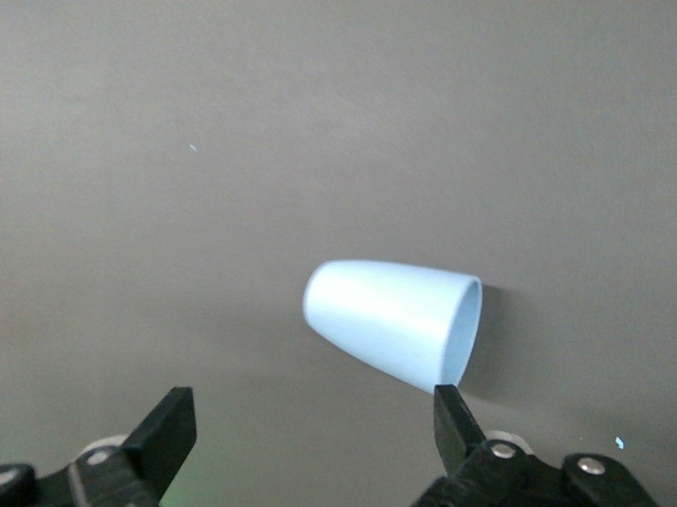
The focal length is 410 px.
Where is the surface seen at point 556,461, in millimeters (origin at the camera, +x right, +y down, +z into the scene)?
(141, 133, 266)

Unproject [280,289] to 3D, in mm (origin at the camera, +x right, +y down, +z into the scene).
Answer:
(-53, 28, 358)

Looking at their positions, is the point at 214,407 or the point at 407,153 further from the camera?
the point at 214,407

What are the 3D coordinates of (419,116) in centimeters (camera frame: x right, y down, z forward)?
(5.6, -10.2, 29.6)

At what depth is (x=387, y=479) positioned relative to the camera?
0.322 m

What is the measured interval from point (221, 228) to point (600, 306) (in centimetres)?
30.8

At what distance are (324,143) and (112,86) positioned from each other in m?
0.275

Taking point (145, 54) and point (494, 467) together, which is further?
point (145, 54)

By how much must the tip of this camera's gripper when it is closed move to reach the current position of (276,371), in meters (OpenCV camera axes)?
(-0.048, 0.039, 0.201)

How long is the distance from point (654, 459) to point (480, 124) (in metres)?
0.233

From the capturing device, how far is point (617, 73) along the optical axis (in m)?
0.241

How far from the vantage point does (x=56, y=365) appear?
1.702ft

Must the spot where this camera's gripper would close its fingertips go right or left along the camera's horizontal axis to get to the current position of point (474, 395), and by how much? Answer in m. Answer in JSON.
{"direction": "right", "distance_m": 0.104}

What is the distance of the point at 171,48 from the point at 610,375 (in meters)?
0.459

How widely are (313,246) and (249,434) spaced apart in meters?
0.191

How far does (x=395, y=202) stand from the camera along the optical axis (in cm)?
30.7

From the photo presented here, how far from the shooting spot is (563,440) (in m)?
0.264

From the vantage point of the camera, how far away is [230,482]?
0.396 m

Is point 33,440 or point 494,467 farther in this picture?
point 33,440

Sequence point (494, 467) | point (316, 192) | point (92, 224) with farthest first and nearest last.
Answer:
point (92, 224)
point (316, 192)
point (494, 467)

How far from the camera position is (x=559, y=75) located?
10.02 inches

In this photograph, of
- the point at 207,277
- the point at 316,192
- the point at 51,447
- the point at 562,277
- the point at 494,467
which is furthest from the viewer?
the point at 51,447

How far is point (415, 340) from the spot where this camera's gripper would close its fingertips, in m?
0.085

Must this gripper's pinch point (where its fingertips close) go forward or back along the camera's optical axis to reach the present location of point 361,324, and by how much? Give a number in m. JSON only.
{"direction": "forward", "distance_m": 0.093}

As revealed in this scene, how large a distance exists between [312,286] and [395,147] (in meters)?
0.120

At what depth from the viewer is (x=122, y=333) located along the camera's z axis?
45.6 centimetres

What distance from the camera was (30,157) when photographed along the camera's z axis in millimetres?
517
